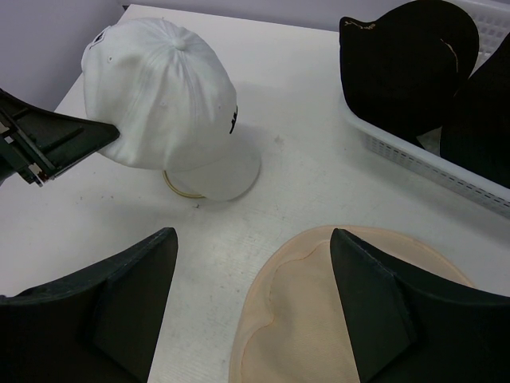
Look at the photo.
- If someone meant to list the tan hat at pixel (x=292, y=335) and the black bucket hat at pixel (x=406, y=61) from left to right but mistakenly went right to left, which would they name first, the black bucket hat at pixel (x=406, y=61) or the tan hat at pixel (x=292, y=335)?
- The black bucket hat
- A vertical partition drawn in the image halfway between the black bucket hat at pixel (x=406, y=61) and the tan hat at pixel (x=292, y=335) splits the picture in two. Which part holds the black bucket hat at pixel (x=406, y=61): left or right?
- Right
